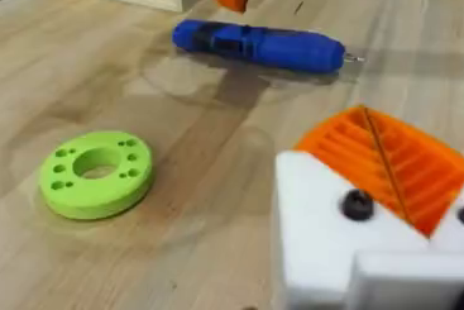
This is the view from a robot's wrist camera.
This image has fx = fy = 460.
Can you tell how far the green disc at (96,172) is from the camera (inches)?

Roughly 15.3 in from the viewpoint.

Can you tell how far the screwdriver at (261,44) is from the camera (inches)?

Roughly 20.6 in from the viewpoint.

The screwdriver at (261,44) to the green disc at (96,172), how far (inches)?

They're about 9.0 in apart.

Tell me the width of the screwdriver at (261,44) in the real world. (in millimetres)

Around 43 mm, I'd say.

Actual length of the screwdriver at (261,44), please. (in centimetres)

Roughly 20.6 cm at its longest.

